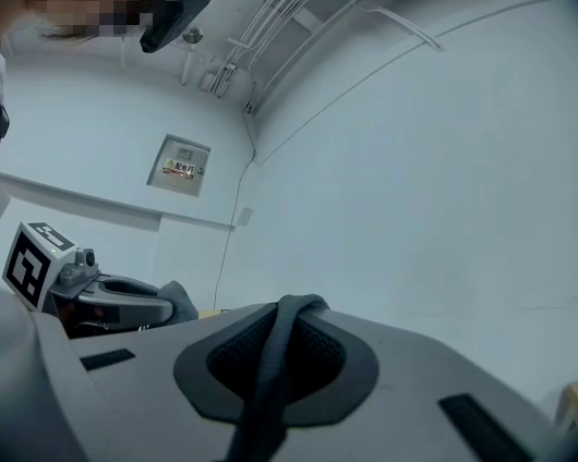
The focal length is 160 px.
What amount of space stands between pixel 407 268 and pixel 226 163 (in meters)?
1.686

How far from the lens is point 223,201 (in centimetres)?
147.0

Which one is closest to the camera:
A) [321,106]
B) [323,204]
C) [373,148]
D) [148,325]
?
[148,325]

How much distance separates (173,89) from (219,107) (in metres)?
0.587

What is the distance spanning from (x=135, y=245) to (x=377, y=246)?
66.43 inches

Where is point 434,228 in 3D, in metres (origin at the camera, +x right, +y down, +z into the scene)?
(0.470, -0.002, 0.434)

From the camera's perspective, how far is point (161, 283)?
3.658 feet

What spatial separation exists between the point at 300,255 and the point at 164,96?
6.998ft

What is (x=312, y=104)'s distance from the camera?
3.385 ft

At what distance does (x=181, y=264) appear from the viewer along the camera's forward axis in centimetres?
122.8

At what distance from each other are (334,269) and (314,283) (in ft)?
0.463

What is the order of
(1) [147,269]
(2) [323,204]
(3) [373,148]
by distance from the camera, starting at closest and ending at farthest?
(3) [373,148] → (2) [323,204] → (1) [147,269]

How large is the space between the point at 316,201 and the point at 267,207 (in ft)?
1.709

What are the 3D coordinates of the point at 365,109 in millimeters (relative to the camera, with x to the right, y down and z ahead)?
(400, -617, 676)

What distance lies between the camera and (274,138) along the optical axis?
4.636ft

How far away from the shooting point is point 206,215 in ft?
4.498

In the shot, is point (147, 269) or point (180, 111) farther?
point (180, 111)

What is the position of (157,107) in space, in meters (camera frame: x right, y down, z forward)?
(-1.354, -1.254, 1.141)

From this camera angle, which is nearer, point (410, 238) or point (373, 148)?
point (410, 238)

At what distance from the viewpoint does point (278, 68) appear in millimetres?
1295

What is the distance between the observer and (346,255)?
0.692 metres

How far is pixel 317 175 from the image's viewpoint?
2.951ft

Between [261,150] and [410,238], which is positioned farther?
[261,150]
